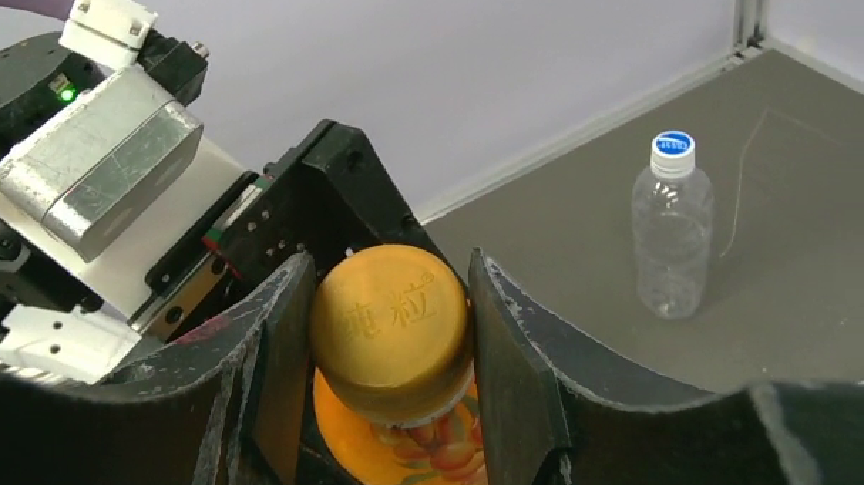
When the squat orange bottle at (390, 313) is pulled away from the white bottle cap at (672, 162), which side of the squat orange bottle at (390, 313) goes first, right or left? Left
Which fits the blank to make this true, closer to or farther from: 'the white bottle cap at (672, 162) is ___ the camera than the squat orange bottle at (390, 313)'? Farther from
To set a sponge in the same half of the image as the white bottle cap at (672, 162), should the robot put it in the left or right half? Right
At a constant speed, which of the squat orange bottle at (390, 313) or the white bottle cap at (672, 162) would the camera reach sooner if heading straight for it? The squat orange bottle
